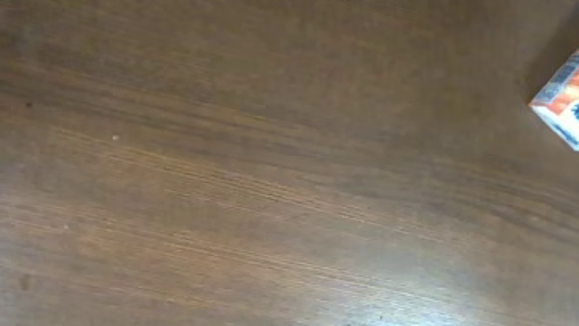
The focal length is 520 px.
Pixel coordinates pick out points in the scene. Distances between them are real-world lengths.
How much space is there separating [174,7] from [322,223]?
0.17 m

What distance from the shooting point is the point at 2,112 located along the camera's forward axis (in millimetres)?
313

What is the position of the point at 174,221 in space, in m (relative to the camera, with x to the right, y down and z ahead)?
(-0.074, 0.039, 0.339)

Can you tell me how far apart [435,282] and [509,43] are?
0.18m

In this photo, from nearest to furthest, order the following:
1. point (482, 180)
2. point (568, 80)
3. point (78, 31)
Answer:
1. point (78, 31)
2. point (568, 80)
3. point (482, 180)

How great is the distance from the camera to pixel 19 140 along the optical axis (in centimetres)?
31.7

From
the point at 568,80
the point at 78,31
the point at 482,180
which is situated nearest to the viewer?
the point at 78,31

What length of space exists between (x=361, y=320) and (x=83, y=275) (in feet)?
0.63

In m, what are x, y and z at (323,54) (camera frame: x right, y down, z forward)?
(0.023, -0.070, 0.337)

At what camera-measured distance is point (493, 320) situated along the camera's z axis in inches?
15.33

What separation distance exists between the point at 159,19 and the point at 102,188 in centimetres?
10.9

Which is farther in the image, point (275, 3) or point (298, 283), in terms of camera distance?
point (298, 283)

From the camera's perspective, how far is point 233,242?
347mm

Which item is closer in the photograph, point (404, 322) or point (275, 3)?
point (275, 3)

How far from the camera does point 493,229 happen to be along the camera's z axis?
1.236 ft

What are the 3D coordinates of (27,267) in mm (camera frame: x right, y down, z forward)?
(-164, 66, 329)

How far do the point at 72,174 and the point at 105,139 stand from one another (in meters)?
0.03

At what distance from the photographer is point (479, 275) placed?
381 millimetres

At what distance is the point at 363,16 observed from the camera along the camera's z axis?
337 mm

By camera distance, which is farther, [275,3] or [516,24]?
[516,24]

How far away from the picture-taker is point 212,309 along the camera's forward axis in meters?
0.35

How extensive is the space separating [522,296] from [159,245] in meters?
0.28

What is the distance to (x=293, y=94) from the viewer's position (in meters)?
0.34
